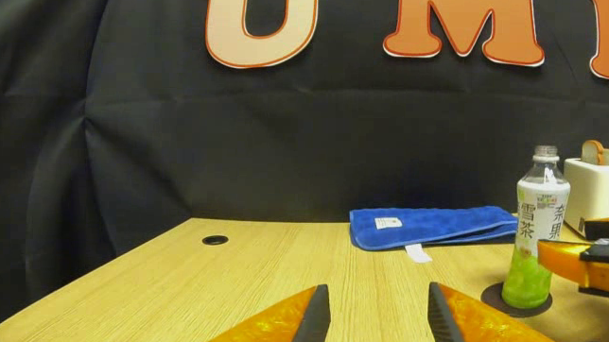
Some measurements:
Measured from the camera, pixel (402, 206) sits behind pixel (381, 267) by 18.3 cm.
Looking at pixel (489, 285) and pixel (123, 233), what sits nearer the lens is pixel (489, 285).
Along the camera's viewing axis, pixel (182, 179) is 76.7 cm out.
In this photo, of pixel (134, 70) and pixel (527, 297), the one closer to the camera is pixel (527, 297).
